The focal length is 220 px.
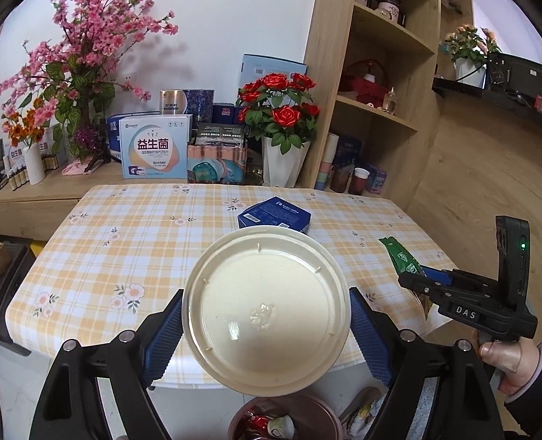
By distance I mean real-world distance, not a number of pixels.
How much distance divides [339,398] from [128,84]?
1.52m

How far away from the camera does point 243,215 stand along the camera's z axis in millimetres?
509

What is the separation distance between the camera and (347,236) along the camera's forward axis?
1.924ft

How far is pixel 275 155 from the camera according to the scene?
0.75 metres

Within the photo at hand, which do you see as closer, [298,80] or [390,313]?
[390,313]

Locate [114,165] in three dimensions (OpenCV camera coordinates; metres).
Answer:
(-0.721, -0.262, 0.828)

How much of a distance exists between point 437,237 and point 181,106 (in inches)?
45.95

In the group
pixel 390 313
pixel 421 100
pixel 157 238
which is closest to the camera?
pixel 390 313

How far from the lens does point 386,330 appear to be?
74mm

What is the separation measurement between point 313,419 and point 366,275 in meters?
0.43

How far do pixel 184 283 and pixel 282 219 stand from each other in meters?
0.27

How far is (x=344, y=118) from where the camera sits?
3.284 feet

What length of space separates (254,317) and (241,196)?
1.933 ft

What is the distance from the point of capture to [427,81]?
2.029ft

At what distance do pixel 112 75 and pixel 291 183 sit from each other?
39.52 inches

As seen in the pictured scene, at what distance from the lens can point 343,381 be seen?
0.66m

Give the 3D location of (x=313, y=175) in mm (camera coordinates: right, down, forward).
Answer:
(151, -161, 782)

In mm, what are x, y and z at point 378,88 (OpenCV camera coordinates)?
(477, -585, 786)

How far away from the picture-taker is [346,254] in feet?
1.70

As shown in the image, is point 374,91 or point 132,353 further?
point 374,91

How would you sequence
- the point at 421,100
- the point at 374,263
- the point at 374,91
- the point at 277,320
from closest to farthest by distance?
the point at 277,320, the point at 374,263, the point at 421,100, the point at 374,91

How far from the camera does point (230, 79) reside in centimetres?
85.0

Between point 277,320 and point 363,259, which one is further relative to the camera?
point 363,259
